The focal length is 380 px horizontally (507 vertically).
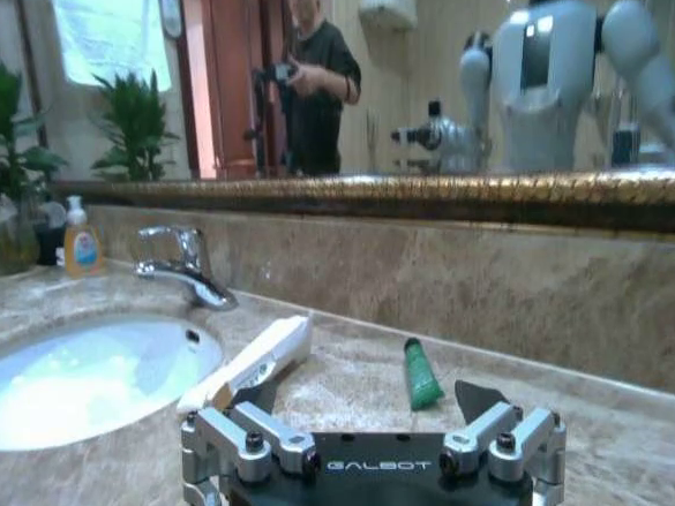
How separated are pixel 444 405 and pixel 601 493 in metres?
0.150

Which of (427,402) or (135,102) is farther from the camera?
(135,102)

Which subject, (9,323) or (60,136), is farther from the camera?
(60,136)

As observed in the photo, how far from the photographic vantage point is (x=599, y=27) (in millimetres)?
1049

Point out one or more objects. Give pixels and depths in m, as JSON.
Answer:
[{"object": "packet", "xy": [250, 360], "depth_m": 0.426}, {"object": "green tube", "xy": [420, 374], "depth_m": 0.420}]

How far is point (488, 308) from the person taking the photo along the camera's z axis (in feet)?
1.600

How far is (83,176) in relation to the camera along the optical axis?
1443mm

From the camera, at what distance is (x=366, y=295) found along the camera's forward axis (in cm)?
60.2

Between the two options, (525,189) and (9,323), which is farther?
(9,323)

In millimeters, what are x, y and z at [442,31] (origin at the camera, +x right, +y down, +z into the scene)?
(763, -1205, 2733)

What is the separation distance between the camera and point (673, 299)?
0.383m

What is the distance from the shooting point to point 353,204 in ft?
1.931

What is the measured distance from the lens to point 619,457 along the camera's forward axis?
0.328 m

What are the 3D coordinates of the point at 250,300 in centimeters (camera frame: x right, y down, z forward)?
(-17.2, 7.1, 75.0)

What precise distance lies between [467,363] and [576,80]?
3.099ft

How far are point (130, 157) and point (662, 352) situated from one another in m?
1.431

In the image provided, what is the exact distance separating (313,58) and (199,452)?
1821mm

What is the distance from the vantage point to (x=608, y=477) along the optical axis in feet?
1.014
